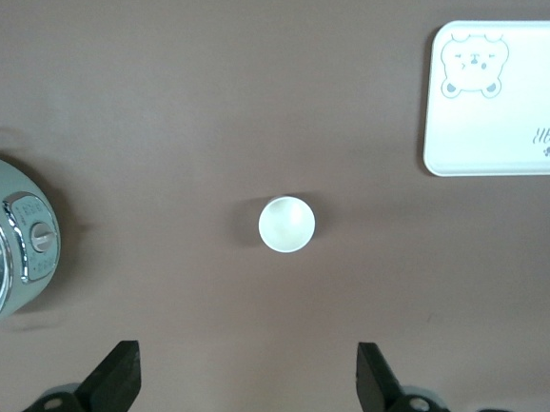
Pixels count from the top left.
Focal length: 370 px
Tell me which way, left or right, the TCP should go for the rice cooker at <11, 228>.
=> Left
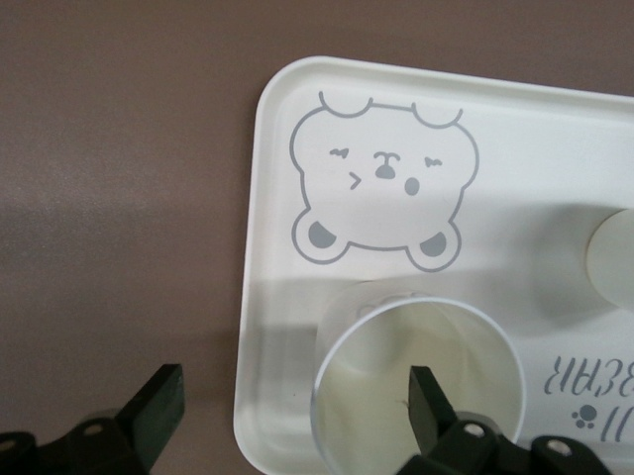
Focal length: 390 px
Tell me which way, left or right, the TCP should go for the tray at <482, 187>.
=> Right
